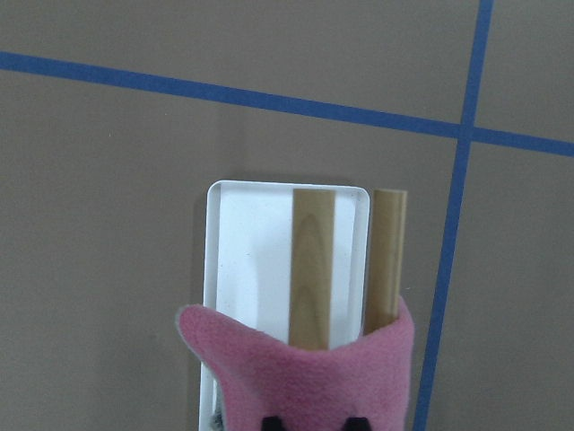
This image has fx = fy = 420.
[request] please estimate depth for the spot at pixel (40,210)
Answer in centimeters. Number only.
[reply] 24.8
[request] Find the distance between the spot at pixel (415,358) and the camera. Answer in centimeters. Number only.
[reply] 30.1
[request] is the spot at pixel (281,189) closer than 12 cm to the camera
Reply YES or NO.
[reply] NO
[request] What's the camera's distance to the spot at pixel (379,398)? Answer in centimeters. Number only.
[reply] 14.8
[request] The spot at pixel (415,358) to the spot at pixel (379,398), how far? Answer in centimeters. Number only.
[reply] 16.9
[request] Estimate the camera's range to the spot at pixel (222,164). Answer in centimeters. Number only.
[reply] 26.3
